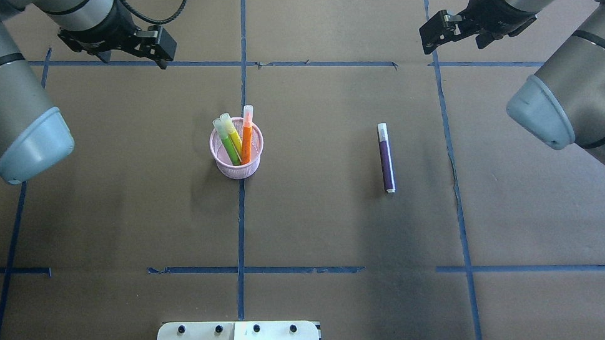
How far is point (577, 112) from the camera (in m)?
0.443
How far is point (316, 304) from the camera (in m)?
0.738
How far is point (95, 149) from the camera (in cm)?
82.7
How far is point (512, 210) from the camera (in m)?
0.795
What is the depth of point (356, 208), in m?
0.792
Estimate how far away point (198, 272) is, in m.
0.756
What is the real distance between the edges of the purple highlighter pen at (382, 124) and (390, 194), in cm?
13.5
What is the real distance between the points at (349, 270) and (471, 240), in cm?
22.7
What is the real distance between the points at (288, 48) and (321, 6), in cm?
12.7
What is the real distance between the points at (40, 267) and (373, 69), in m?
0.724
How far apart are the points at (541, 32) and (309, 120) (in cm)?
54.2
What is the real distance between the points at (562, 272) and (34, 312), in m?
0.907
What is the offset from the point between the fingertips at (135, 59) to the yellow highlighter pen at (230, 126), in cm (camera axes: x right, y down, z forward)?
14.1, 10.5, 7.8
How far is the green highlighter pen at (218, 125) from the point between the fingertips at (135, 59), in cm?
17.3
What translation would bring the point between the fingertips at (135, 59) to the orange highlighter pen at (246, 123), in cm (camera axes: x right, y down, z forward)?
16.9, 9.9, 6.9
